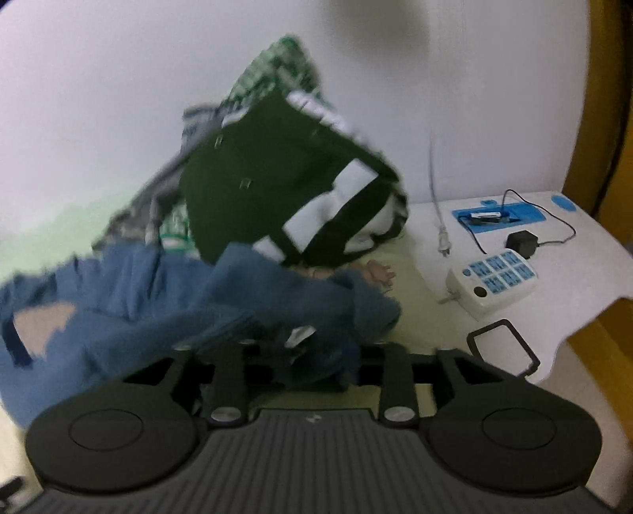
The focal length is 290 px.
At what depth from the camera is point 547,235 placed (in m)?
0.541

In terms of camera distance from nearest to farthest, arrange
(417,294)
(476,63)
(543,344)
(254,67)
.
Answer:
1. (417,294)
2. (543,344)
3. (254,67)
4. (476,63)

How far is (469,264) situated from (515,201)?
1.347 ft

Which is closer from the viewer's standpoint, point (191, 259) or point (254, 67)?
point (191, 259)

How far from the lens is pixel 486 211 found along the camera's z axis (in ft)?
2.043

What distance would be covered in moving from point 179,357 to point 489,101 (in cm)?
76.2

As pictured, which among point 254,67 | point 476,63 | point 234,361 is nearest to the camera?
point 234,361

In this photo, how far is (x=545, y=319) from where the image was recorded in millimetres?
369

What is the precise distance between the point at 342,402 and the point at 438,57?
0.622 m

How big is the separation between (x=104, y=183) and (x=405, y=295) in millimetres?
565

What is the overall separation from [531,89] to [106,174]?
1.029m

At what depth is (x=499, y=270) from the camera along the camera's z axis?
1.383 ft

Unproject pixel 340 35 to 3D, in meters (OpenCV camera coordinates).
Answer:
(0.043, -0.390, 0.408)

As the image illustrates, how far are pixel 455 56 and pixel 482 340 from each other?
0.556 meters

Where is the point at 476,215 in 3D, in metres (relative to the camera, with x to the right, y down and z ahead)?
(0.374, -0.099, 0.613)

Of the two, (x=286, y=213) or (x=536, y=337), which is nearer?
(x=286, y=213)

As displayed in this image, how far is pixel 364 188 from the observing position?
0.898ft

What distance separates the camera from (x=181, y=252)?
0.322 m

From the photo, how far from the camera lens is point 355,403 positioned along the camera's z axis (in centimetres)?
19.3

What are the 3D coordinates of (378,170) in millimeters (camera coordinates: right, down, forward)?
(61, -85, 275)

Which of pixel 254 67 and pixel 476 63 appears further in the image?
pixel 476 63

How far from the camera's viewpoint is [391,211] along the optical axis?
0.981ft

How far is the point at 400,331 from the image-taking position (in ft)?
0.789
